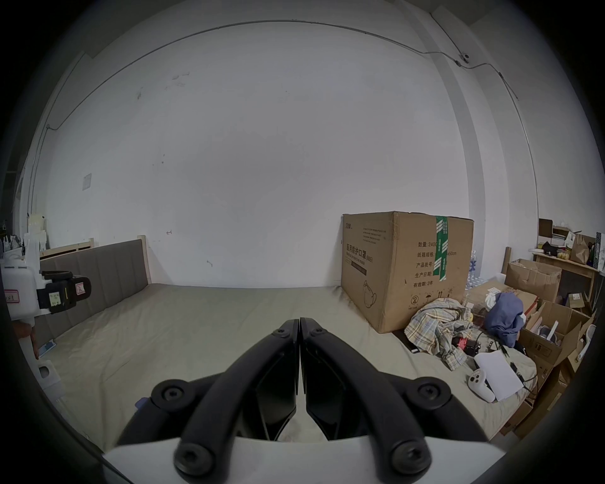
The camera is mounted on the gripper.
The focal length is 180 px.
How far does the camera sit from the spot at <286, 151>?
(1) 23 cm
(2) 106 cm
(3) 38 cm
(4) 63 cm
(2) 106 cm
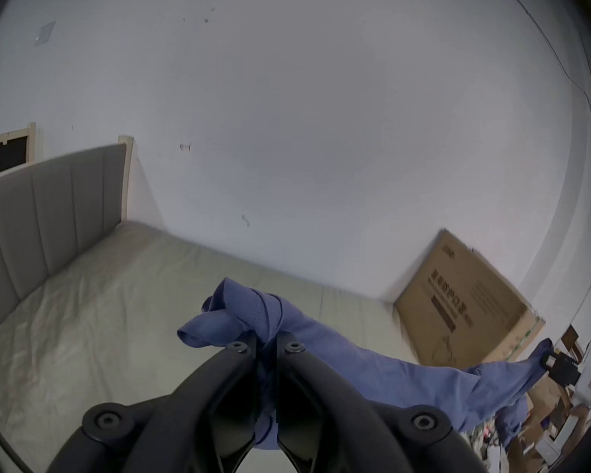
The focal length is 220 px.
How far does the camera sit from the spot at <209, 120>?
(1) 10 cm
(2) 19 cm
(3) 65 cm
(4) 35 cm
(3) 65 cm
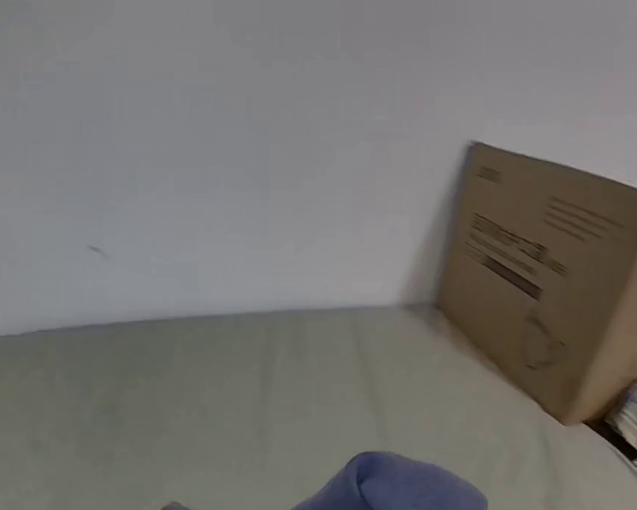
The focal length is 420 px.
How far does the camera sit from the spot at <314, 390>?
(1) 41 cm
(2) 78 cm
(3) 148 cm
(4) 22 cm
(2) 78 cm
